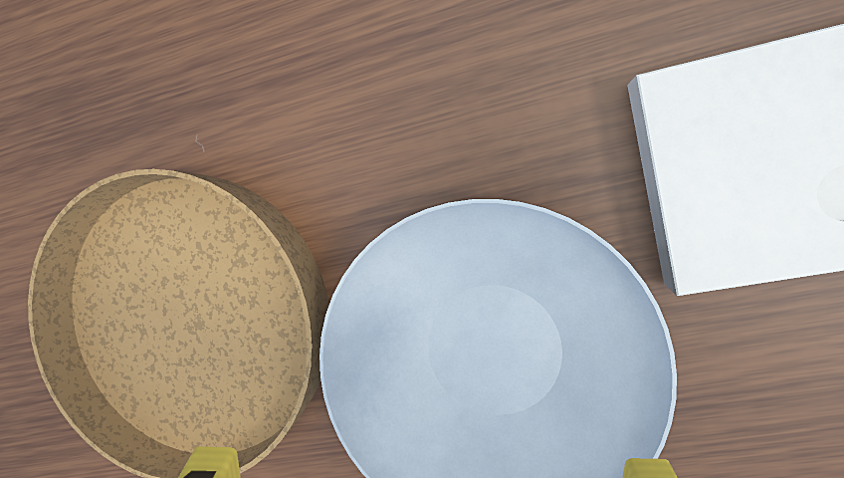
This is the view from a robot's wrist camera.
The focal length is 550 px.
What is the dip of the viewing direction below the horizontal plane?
~76°

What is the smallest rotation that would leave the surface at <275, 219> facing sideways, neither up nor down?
~6°

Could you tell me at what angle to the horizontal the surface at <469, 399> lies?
~0°

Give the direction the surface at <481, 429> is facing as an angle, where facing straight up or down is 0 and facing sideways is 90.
~29°

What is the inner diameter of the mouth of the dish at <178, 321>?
~113 millimeters

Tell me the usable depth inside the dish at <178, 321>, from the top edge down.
~17 millimeters

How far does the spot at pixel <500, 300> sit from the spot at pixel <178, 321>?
~125 millimeters

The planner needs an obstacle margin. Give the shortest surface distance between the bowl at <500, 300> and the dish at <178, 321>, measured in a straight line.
~7 millimeters

